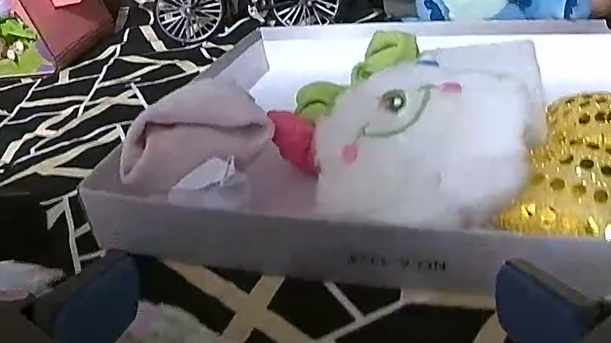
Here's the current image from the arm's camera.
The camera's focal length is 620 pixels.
Query: Assuming the shallow white box at (277,237) stays put, should the white smiling plush be carried down or up in the picture to reach it?
Result: Down.
Query: Which horizontal direction does the shallow white box at (277,237) take toward the white smiling plush in this image, right or left?
Result: Right.
Query: Is the white smiling plush narrow enough to fit in a gripper that opens to 50 millimeters? Return a boolean.
Result: False
